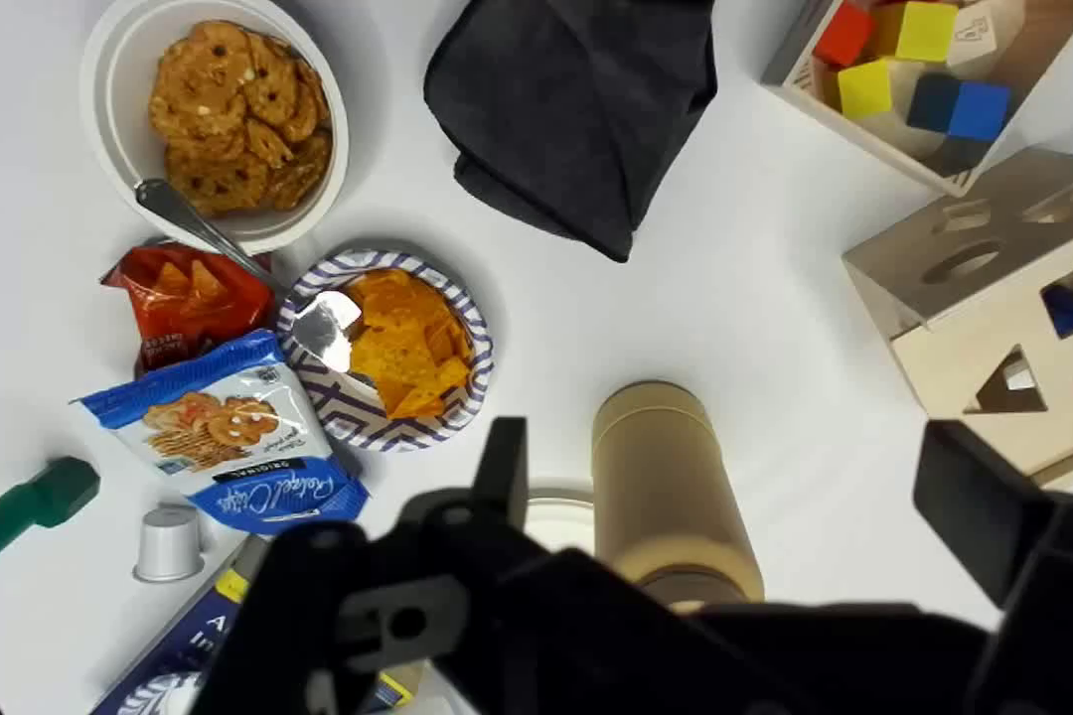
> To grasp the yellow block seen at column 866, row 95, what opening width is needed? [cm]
About 3.0 centimeters.
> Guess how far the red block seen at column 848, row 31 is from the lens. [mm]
Somewhere near 428 millimeters.
